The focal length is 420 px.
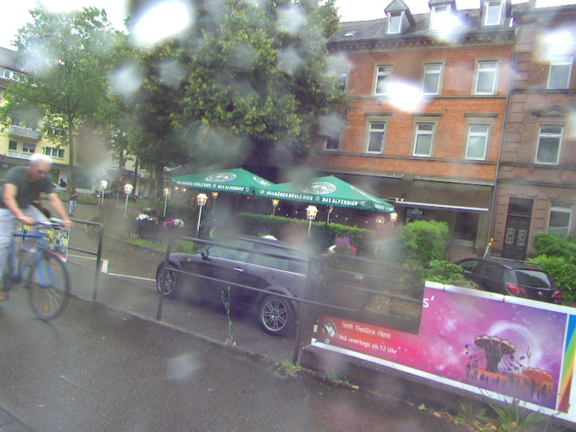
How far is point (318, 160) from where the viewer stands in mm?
27342

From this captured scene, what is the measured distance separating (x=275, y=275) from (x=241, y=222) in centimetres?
1497

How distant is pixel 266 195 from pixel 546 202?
51.0 feet

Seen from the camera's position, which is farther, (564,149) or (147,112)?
(564,149)

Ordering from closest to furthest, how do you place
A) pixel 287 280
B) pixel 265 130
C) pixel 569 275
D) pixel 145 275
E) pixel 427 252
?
pixel 287 280, pixel 145 275, pixel 569 275, pixel 427 252, pixel 265 130

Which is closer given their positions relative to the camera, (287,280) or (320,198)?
(287,280)

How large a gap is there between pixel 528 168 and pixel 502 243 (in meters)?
3.92

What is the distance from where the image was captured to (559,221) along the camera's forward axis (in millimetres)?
22282

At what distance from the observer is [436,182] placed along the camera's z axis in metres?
23.8

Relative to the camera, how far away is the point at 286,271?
22.0 ft

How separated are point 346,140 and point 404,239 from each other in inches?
614

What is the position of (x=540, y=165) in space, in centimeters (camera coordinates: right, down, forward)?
(1266, -242, 2172)

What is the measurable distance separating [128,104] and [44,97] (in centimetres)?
1639

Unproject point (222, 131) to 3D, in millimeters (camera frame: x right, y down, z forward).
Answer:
(-2878, -3526, 18093)

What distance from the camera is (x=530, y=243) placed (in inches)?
865

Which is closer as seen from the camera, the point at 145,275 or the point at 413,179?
the point at 145,275

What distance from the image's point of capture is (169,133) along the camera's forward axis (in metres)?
21.3

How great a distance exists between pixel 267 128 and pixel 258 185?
4984 mm

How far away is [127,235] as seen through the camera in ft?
54.1

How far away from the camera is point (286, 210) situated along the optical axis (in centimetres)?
3167

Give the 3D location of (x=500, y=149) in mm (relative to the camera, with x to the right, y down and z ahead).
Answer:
(11221, -3425, 22770)

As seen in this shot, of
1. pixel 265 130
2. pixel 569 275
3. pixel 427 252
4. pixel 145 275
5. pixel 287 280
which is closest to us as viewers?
pixel 287 280

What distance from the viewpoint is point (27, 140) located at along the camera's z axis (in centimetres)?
5164
